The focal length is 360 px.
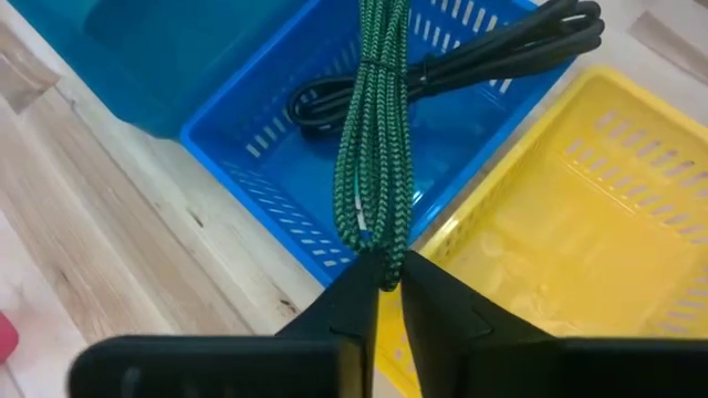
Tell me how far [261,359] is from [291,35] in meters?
0.170

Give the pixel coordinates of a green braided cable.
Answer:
(376, 145)

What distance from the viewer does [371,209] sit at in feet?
0.363

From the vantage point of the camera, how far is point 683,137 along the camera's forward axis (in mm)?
143

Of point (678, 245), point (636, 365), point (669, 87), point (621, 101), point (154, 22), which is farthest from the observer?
point (154, 22)

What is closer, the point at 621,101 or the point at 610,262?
the point at 621,101

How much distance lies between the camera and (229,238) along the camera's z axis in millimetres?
212

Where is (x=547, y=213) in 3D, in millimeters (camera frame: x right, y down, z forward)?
(103, 6, 193)

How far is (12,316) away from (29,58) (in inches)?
7.35

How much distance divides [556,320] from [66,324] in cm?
27.7

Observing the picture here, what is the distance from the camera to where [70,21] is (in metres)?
0.256

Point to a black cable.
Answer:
(487, 55)

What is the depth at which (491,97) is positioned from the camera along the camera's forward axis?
0.690ft

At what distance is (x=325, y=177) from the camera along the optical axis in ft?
0.690

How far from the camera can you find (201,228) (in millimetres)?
216

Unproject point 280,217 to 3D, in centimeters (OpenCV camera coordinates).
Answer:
(-3.4, 0.7, 16.2)

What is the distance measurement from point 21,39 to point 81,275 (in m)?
0.196

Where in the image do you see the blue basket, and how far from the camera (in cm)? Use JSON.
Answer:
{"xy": [267, 166], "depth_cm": 21.5}

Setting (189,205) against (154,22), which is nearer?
(189,205)

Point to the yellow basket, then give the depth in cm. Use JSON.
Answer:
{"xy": [575, 233], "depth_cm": 18.8}

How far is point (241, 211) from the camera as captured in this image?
0.215 m
